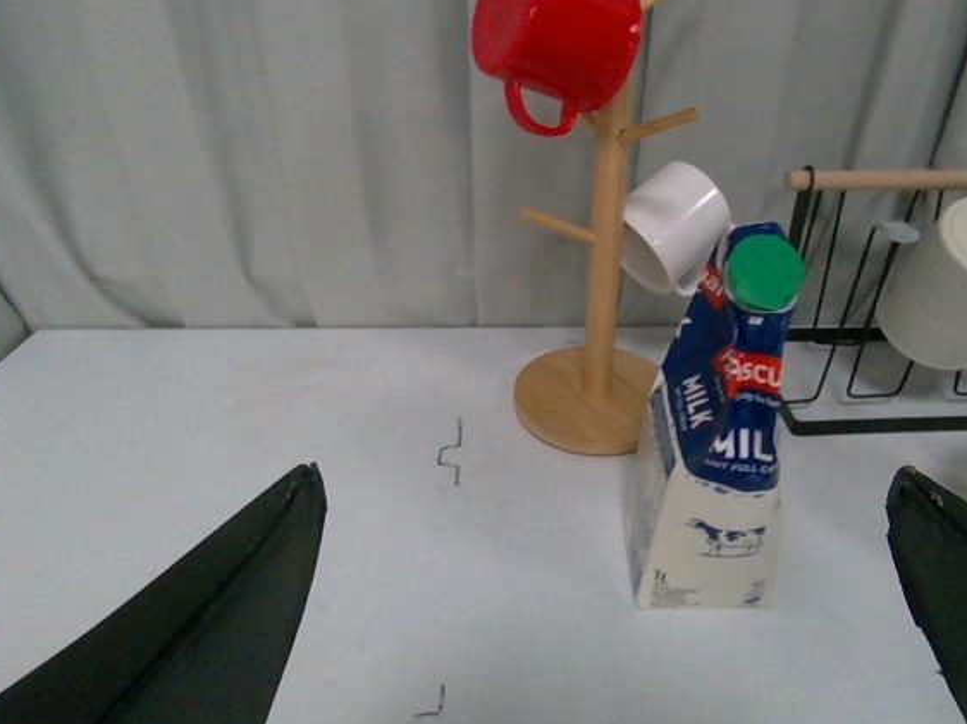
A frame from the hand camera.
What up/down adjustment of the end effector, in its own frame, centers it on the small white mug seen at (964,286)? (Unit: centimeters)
Down by 11.5 cm
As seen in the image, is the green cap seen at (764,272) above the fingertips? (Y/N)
Y
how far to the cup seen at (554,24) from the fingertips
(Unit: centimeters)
28.7 cm
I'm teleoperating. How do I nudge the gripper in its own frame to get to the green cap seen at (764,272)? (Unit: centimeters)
Right by 8.4 cm, down by 4.8 cm and forward by 16.9 cm
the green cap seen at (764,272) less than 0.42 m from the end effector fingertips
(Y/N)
Y
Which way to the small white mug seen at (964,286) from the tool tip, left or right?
Right
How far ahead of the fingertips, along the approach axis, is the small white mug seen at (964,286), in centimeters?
29.1 cm
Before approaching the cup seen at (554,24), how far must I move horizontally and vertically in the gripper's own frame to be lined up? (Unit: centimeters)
Right by 0.4 cm and up by 3.0 cm
